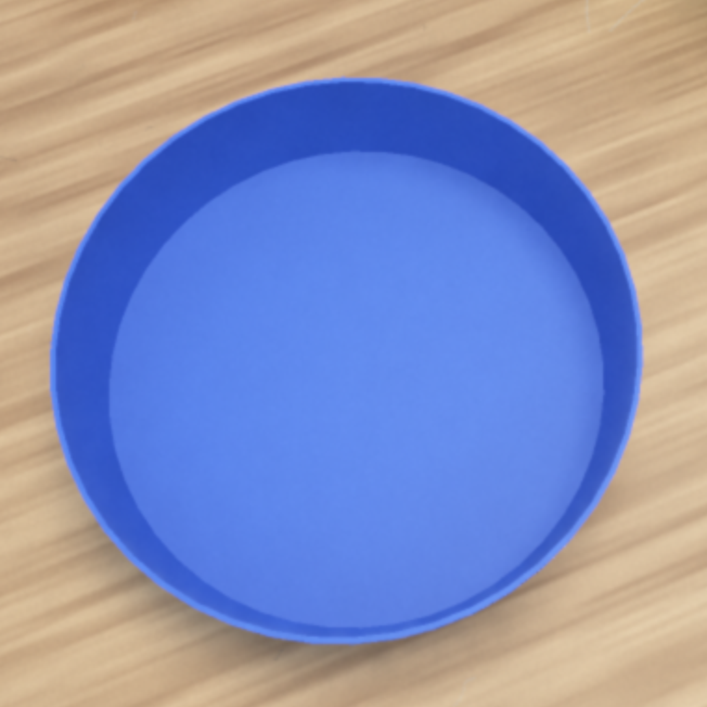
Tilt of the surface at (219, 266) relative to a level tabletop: 0°
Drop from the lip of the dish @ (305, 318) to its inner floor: 24 mm
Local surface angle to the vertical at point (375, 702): 90°
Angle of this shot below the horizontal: 72°
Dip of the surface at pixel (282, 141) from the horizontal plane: 77°
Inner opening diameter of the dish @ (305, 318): 112 mm
